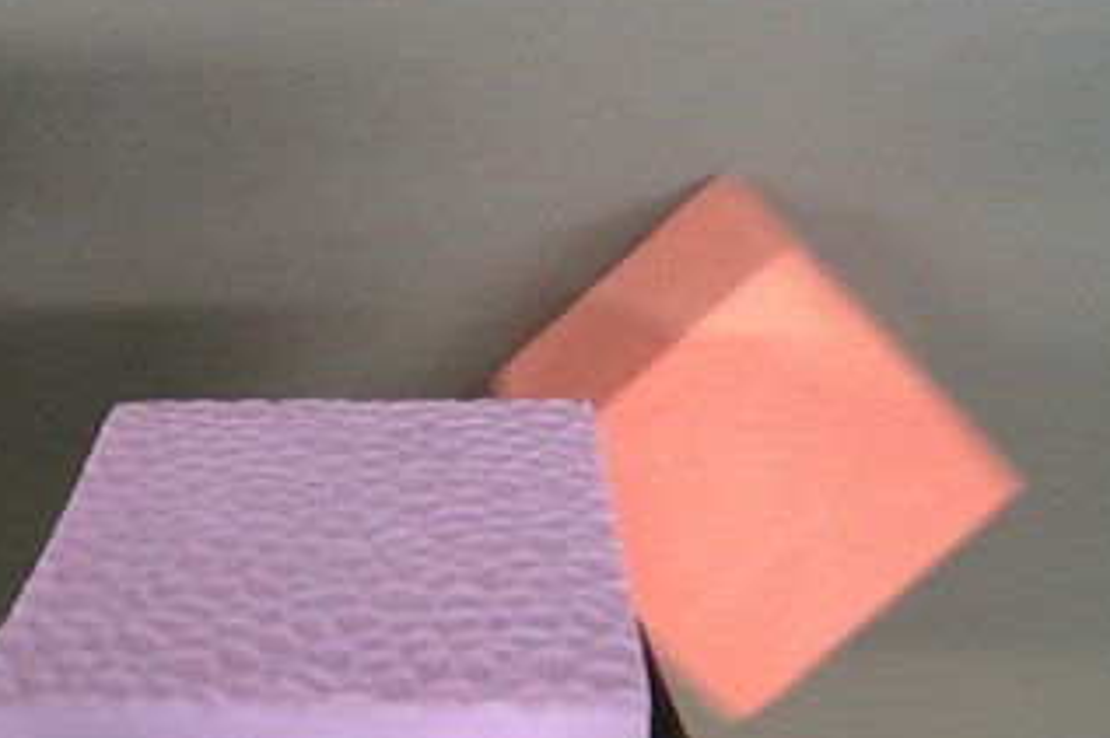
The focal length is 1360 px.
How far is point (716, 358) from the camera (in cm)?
22.0
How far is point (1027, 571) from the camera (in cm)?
28.6
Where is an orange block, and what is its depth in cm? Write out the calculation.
Position in the image: (796, 473)
Edge pixels: (592, 292), (878, 609)
Span in the image = √((878 - 592)² + (609 - 292)²) = 427 px
Real span ≈ 7.6 cm
Distance from the camera = focal length × real span / span in the image = 1360 × 7.6 / 427 = 24.2 cm
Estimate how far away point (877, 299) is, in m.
0.274
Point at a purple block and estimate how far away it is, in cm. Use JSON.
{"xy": [306, 715], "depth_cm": 11.5}
